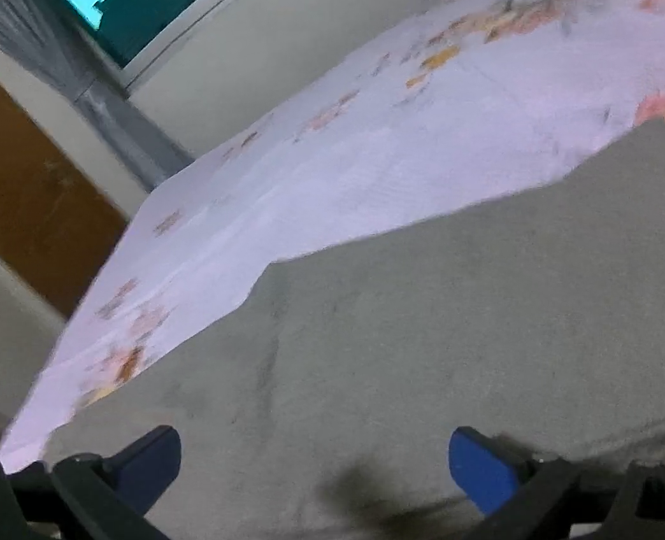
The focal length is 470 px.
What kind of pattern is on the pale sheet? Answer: It has scattered floral-looking patches in pink, orange and brown.
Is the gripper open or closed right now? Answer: The gripper is open, with a wide gap between its two fingers.
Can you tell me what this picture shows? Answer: A tilted view past two gripper fingers shows a grey cloth lying over a pale, flower-patterned sheet, with a grey curtain, a window and a brown panel against a light wall behind.
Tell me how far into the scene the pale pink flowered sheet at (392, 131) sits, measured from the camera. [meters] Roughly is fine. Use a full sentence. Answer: The scene depth at the pale pink flowered sheet at (392, 131) is 0.53 meters.
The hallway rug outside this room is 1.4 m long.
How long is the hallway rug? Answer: The hallway rug is 1.4 m long.
